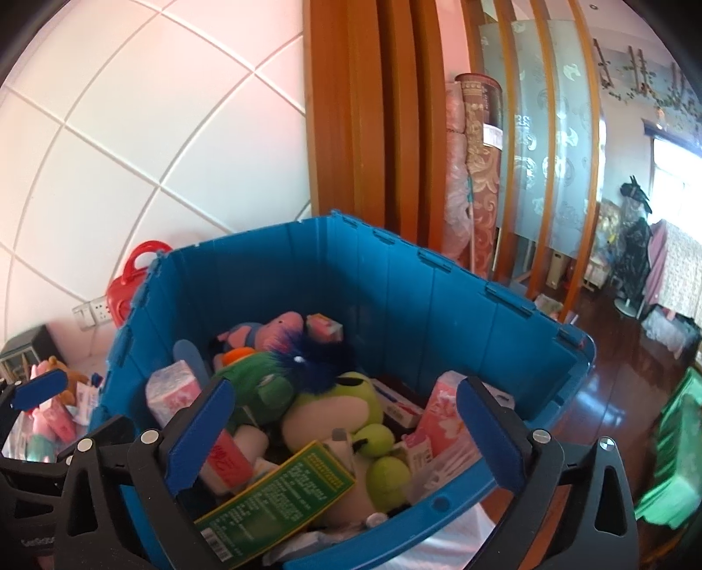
**Question:** In this photo, does point (436, 76) lie less than 1.6 m from the point the shot was taken from? (Y/N)
**Answer:** Y

**Question:** How much farther from the camera is point (526, 120) than point (201, 218)? Use meters.
**Answer:** 0.212 m

**Question:** is point (142, 216) further away than 0.3 m from cam
(Y/N)
**Answer:** Y

**Question:** Can you see whether point (354, 201) or point (226, 111) is farther from the camera?
**Answer:** point (354, 201)

**Question:** Tell me the distance from the camera to point (356, 490). Use meters.
**Answer:** 0.220 m

